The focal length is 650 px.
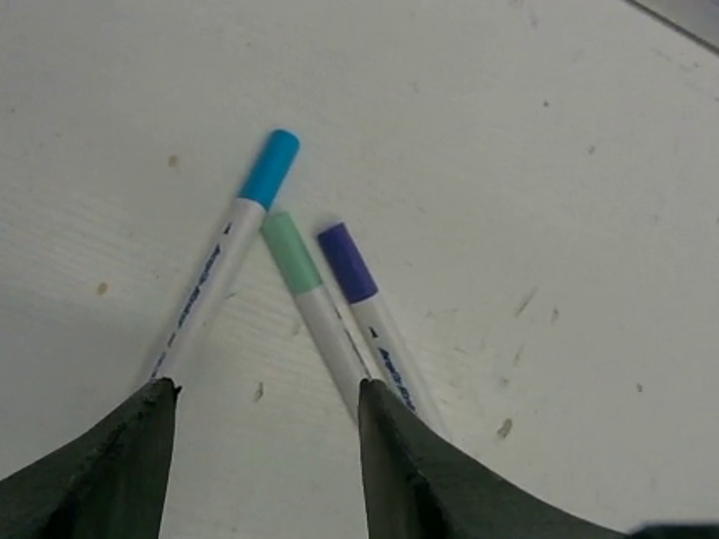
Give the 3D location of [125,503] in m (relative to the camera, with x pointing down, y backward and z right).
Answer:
(0.036, -0.097, -0.036)

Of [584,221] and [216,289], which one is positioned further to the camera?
[584,221]

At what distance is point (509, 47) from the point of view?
287mm

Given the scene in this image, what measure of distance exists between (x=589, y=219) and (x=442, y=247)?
73mm

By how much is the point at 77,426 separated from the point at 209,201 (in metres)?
0.094

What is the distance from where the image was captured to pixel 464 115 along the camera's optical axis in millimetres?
278

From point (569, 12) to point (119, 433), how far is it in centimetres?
27.4

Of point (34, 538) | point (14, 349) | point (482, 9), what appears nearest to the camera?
point (34, 538)

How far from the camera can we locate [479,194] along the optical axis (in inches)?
10.95

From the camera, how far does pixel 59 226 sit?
0.224 metres

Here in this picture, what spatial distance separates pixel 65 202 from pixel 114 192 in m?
0.017

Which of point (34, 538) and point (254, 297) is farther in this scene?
point (254, 297)

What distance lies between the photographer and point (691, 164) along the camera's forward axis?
0.316 m

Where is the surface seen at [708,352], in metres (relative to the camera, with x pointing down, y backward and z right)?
(0.039, -0.314, 0.163)

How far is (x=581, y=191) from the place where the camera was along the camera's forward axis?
0.295m

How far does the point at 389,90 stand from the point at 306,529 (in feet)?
0.580

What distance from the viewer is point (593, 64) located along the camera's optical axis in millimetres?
300

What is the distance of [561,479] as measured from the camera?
28.4cm

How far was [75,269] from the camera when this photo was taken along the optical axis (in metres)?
0.225

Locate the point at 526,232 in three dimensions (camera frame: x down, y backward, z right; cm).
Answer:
(-1.6, -28.4, 7.1)

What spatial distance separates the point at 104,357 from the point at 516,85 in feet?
0.665

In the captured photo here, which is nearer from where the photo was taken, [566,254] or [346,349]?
[346,349]

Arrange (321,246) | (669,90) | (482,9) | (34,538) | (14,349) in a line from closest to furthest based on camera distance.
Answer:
(34,538)
(14,349)
(321,246)
(482,9)
(669,90)
